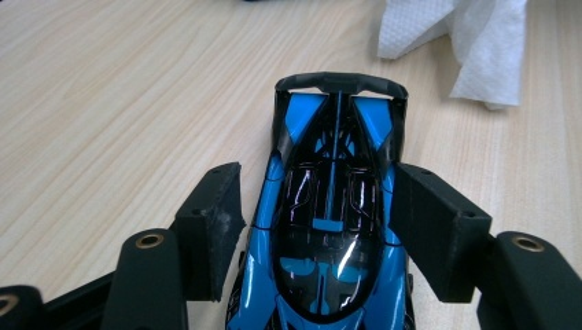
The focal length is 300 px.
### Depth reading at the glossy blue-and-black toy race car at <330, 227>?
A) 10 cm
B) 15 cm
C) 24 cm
A)

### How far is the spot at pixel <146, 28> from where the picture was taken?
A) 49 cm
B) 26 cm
B)

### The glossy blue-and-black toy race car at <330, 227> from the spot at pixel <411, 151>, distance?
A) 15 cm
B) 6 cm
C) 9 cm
C)

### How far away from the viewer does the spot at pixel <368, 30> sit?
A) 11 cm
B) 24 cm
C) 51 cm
B)

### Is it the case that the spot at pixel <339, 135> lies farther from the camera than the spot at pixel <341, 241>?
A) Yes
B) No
A)

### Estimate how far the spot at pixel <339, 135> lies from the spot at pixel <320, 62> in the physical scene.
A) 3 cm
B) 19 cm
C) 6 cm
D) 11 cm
D)

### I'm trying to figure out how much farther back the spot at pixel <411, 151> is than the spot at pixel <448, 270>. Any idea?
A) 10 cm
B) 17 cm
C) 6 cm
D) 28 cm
A)

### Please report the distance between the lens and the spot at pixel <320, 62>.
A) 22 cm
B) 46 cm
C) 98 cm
A)

